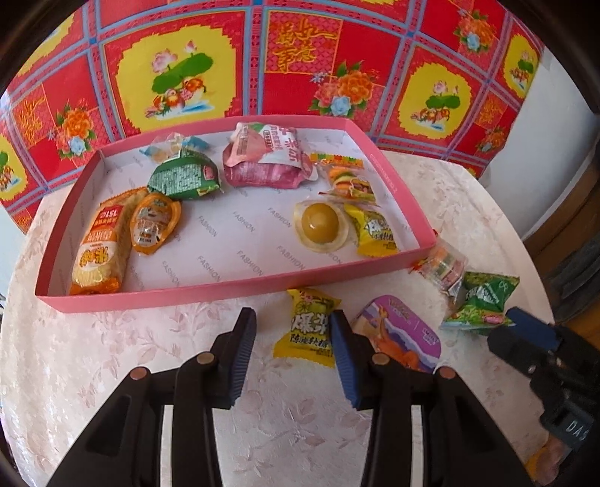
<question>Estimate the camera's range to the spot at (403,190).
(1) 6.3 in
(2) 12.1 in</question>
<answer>1</answer>
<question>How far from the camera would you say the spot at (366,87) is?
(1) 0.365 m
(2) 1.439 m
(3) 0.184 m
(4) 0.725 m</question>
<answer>3</answer>
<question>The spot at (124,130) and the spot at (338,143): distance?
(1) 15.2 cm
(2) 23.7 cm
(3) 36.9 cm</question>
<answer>2</answer>
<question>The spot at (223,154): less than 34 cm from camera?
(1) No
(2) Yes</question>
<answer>2</answer>
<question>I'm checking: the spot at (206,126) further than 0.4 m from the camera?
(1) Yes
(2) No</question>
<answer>2</answer>
